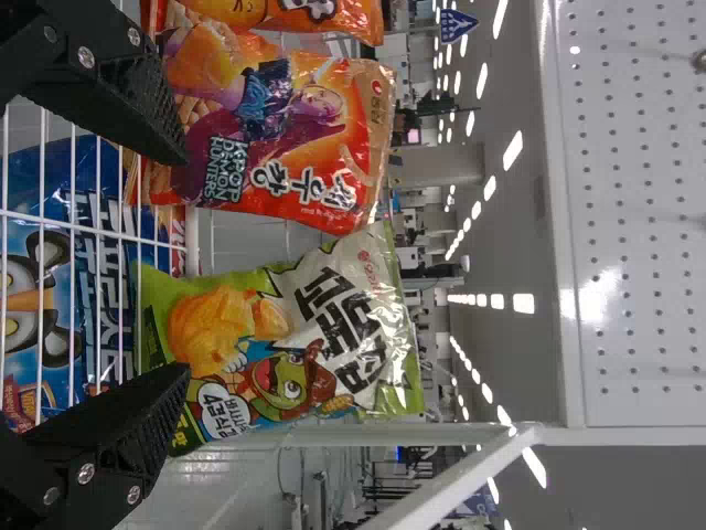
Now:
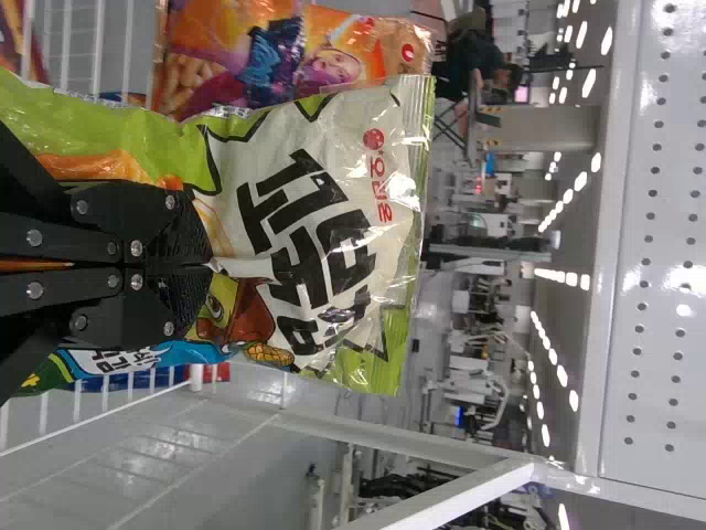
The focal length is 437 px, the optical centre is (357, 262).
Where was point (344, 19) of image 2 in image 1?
[324, 60]
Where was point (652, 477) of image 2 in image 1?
[626, 417]
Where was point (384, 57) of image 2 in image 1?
[359, 93]
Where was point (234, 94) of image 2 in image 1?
[231, 128]
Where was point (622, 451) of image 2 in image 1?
[601, 400]
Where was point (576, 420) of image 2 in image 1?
[560, 382]
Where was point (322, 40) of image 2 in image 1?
[307, 78]
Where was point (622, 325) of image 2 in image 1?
[583, 295]
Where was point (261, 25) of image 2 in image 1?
[253, 67]
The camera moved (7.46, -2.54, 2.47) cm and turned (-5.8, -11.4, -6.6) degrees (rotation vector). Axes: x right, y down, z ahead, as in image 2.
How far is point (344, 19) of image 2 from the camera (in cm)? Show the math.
Same point in image 1: (324, 60)
Lens distortion: small
Without the rotation = (324, 60) rotated by (5.8, 11.4, 6.6) degrees = (440, 3)
Shift in x = 440 - 344 = 96 px
Pixels from centre = 440 - 357 = 83 px
Depth = (focal length × move right - pixels from centre × move ahead) / shift = (437 × 7.46 - 83 × 2.47) / 96 = (3260.02 - 205.01) / 96 = 3055.01 / 96 = 31.8 cm
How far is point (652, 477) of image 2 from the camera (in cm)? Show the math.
Same point in image 1: (626, 417)
Lens distortion: small
Without the rotation = (626, 417) rotated by (5.8, 11.4, 6.6) degrees = (730, 427)
Shift in x = 730 - 652 = 78 px
Pixels from centre = 730 - 357 = 373 px
Depth = (focal length × move right - pixels from centre × move ahead) / shift = (437 × 7.46 - 373 × 2.47) / 78 = (3260.02 - 921.31) / 78 = 2338.71 / 78 = 30.0 cm
